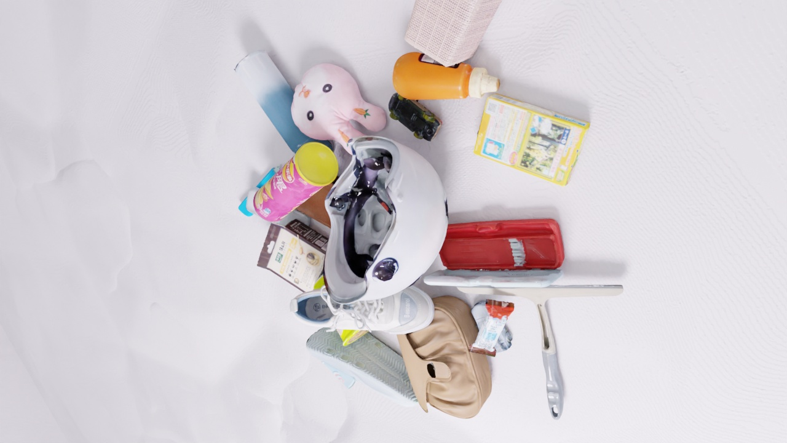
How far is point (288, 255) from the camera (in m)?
1.04
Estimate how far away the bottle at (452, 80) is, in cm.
79.2
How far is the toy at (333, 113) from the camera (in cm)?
90.7
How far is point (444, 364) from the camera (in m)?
0.91
